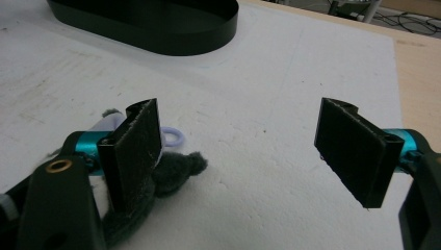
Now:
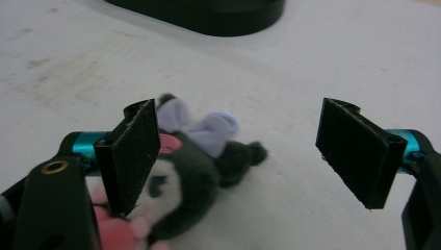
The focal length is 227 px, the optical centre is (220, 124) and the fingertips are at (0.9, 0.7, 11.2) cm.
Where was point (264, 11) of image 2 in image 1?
[217, 32]
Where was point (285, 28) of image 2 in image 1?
[235, 48]
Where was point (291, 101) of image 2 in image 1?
[237, 114]
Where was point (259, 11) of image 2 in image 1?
[212, 32]
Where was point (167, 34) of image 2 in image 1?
[123, 54]
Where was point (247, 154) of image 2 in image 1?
[185, 164]
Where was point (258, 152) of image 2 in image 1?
[196, 162]
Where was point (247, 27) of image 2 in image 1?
[199, 47]
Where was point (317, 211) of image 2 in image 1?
[256, 217]
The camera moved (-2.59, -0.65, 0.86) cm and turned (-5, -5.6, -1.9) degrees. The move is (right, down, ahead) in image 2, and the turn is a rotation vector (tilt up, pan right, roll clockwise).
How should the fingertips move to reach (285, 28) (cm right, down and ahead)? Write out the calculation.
Match in image 1: (235, 48)
Lens distortion: small
Without the rotation = (235, 48) rotated by (5, 5.6, 1.9) degrees = (261, 25)
Shift in x = 261 − 285 = -24 px
Pixels from centre = 261 − 220 = 41 px
Depth = (focal length × move right − pixels from centre × move ahead) / shift = (227 × (-2.59) − 41 × 0.86) / (-24) = (-587.93 − 35.26) / (-24) = -623.19 / (-24) = 26.0 cm
Right of the camera = (x − centre x) × depth / focal length = (285 − 220) × 26.0 / 227 = 7.4 cm
Down from the camera = (y − centre y) × depth / focal length = (28 − 124) × 26.0 / 227 = -11.0 cm
Offset = (right, down, depth) − fingertips = (7.4, -11.0, 26.0) − (0.9, 0.7, 11.2) = (6.5, -11.7, 14.8) cm
Is that point where the fingertips would close? no
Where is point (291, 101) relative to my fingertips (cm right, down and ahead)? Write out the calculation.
Match in image 1: (237, 114)
Lens distortion: small
Without the rotation = (237, 114) rotated by (5, 5.6, 1.9) degrees = (260, 95)
Shift in x = 260 − 291 = -31 px
Pixels from centre = 260 − 220 = 40 px
Depth = (focal length × move right − pixels from centre × move ahead) / shift = (227 × (-2.59) − 40 × 0.86) / (-31) = (-587.93 − 34.4) / (-31) = -622.33 / (-31) = 20.1 cm
Right of the camera = (x − centre x) × depth / focal length = (291 − 220) × 20.1 / 227 = 6.3 cm
Down from the camera = (y − centre y) × depth / focal length = (101 − 124) × 20.1 / 227 = -2.0 cm
Offset = (right, down, depth) − fingertips = (6.3, -2.0, 20.1) − (0.9, 0.7, 11.2) = (5.4, -2.7, 8.9) cm
Is that point where the fingertips would close? no
